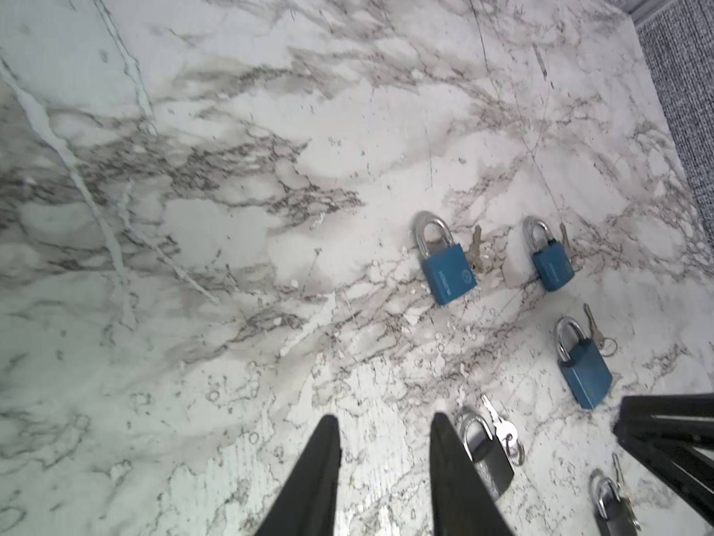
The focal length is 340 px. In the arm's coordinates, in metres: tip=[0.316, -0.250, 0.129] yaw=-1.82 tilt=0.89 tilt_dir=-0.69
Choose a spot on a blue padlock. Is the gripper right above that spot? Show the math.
Blue padlock: pixel (549, 258)
Going straight down, the gripper lands at: (281, 395)
Error right in the picture ≈ 0.229 m
Error up in the picture ≈ 0.097 m
Picture right, in the arm's axes = (cos(yaw), sin(yaw)) = (cos(-1.82), sin(-1.82)) = (-0.247, -0.969)
Picture up, in the arm's axes = (-sin(yaw), cos(yaw)) = (0.969, -0.247)
Move = error right × picture right + error up × picture up = 0.229 × (-0.247, -0.969) + 0.097 × (0.969, -0.247) = (0.037, -0.246) m
New position = tip + move = (0.316, -0.250) + (0.037, -0.246) = (0.353, -0.496) m
Length of the move = √(0.037² + (-0.246)²) = 0.249 m
Lined up (within 0.02 m)? 0.249 ≥ 0.02, so no
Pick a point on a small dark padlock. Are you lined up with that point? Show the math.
Small dark padlock: pixel (488, 456)
Going straight down, the gripper lands at: (281, 395)
Error right in the picture ≈ 0.140 m
Error up in the picture ≈ -0.042 m
Picture right, in the arm's axes = (cos(yaw), sin(yaw)) = (cos(-1.82), sin(-1.82)) = (-0.247, -0.969)
Picture up, in the arm's axes = (-sin(yaw), cos(yaw)) = (0.969, -0.247)
Move = error right × picture right + error up × picture up = 0.140 × (-0.247, -0.969) + (-0.042) × (0.969, -0.247) = (-0.075, -0.125) m
New position = tip + move = (0.316, -0.250) + (-0.075, -0.125) = (0.241, -0.375) m
Length of the move = √((-0.075)² + (-0.125)²) = 0.146 m
Lined up (within 0.02 m)? 0.146 ≥ 0.02, so no
